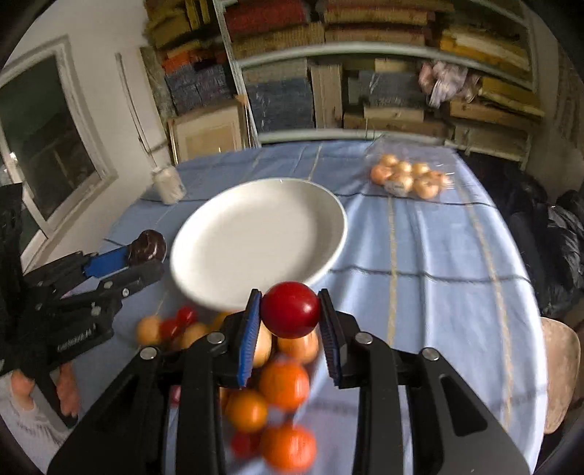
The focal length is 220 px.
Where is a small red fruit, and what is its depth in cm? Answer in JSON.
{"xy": [291, 307], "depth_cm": 11.0}
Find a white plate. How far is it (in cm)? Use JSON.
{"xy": [262, 233], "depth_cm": 34.6}
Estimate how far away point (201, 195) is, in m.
0.49
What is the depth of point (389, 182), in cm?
35.4
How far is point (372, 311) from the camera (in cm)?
22.9
